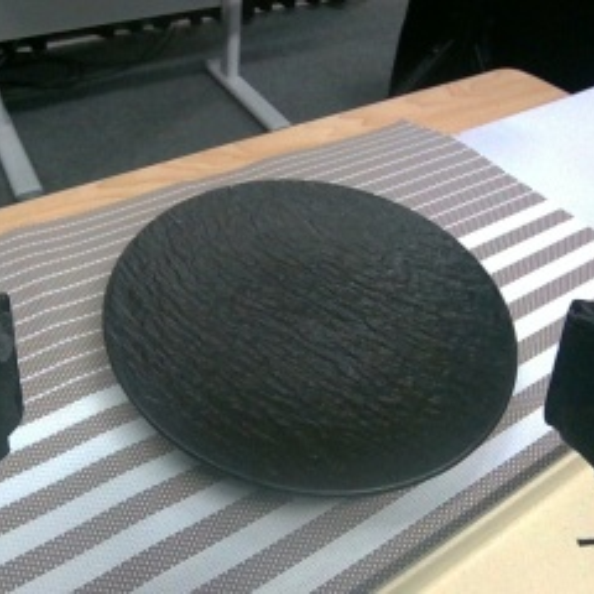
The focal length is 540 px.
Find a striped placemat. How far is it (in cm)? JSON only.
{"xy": [107, 518], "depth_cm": 22.2}
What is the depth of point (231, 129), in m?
1.65
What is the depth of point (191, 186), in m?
0.40
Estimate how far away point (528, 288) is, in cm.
32.5
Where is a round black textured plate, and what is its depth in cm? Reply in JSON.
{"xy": [310, 342], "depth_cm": 27.9}
